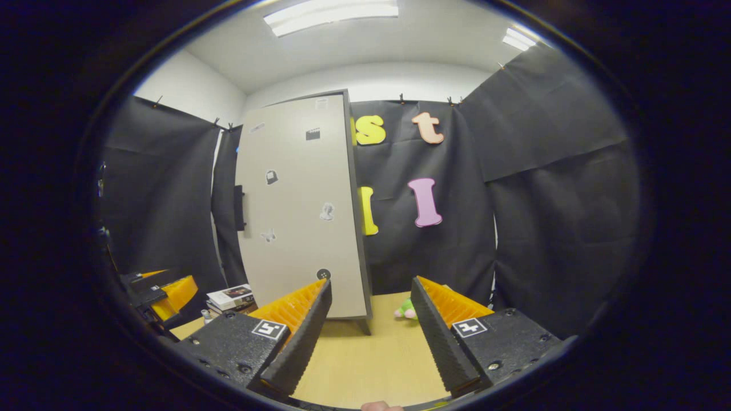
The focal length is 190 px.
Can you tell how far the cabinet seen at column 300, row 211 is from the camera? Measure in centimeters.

44.0 cm

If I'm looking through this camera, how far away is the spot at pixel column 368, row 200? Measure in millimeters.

1014 mm

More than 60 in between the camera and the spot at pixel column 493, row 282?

no

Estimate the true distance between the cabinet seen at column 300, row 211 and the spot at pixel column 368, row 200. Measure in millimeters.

604 mm

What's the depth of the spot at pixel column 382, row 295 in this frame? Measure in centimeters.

83.1 cm

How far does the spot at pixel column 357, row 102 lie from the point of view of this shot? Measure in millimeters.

1067 mm

